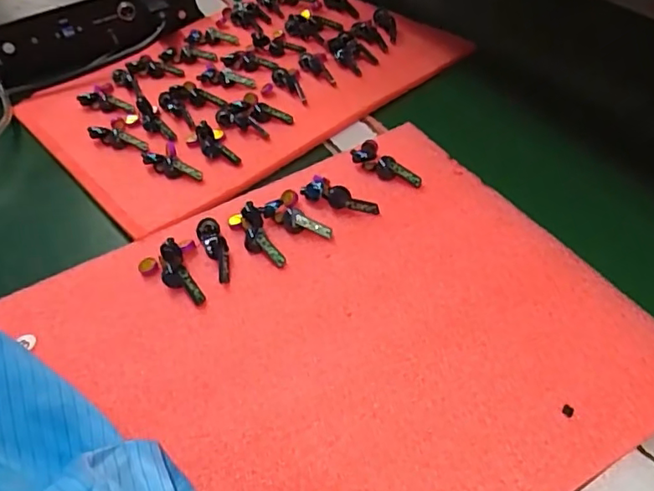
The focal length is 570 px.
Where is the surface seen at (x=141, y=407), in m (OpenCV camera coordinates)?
(-0.096, 0.084, 0.294)

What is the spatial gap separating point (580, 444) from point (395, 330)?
104 millimetres

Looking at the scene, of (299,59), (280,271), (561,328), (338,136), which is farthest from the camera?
(299,59)

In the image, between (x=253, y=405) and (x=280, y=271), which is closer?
(x=253, y=405)

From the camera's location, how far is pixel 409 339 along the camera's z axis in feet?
1.006

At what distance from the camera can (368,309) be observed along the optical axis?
324 mm

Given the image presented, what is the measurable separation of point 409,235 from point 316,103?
17.6cm

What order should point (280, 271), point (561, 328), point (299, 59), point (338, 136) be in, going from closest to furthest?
point (561, 328), point (280, 271), point (338, 136), point (299, 59)

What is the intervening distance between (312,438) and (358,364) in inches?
1.83

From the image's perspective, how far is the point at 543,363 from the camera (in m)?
0.289

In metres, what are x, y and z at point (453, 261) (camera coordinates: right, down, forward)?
(0.076, 0.009, 0.340)

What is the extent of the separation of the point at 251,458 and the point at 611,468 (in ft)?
0.532

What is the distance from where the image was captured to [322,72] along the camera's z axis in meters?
0.501

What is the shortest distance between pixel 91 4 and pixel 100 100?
0.126 metres

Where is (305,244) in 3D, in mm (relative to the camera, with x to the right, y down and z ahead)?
(-14, -1, 365)

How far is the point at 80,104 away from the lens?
0.525 m

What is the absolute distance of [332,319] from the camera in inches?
12.65

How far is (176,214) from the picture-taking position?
15.58 inches

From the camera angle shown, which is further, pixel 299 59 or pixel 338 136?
pixel 299 59

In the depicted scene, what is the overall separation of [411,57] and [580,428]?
0.374 metres

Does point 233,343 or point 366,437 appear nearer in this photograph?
point 366,437

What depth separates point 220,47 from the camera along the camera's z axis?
56.6 centimetres

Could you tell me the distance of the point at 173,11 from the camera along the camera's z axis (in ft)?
1.968
